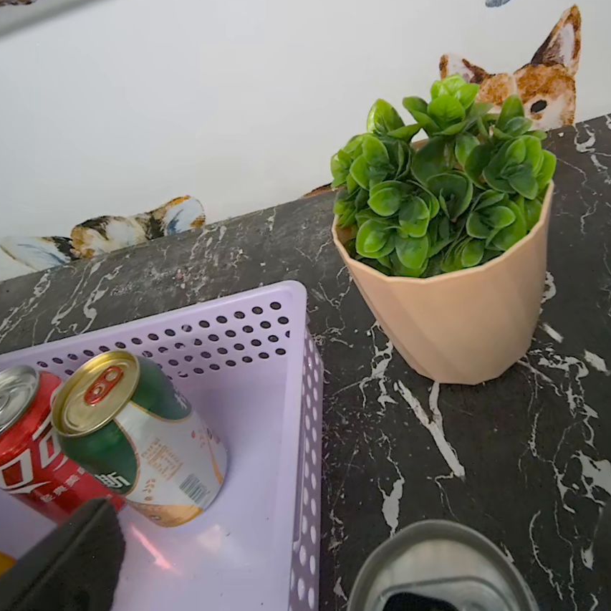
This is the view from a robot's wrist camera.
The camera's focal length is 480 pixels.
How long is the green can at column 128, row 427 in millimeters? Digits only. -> 121
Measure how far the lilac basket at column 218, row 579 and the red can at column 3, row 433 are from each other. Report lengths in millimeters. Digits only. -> 155
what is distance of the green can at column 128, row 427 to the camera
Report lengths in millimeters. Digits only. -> 275
